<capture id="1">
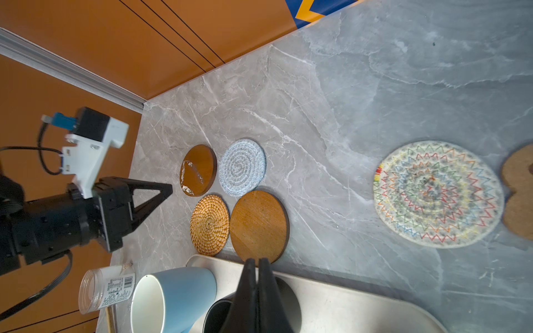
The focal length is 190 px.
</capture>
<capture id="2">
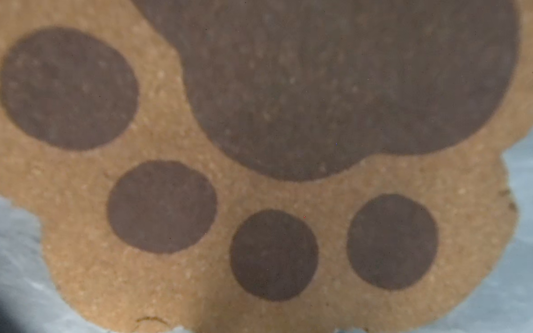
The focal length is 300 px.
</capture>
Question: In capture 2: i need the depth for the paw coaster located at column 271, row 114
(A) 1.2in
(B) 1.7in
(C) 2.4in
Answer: (C) 2.4in

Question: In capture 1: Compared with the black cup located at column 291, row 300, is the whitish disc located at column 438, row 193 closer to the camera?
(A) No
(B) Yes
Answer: (B) Yes

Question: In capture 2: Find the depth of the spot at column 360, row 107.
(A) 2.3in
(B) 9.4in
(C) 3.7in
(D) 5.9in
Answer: (A) 2.3in

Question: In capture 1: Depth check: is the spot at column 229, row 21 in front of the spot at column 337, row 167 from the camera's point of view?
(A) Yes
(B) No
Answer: (B) No

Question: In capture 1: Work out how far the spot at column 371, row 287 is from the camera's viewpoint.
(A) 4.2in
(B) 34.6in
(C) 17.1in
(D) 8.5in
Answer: (D) 8.5in

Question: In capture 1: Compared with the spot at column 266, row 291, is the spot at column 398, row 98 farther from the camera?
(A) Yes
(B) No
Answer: (A) Yes

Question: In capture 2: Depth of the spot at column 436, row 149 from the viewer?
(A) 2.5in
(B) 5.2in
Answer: (A) 2.5in

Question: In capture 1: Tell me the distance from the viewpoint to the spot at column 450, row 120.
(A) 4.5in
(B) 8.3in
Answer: (B) 8.3in

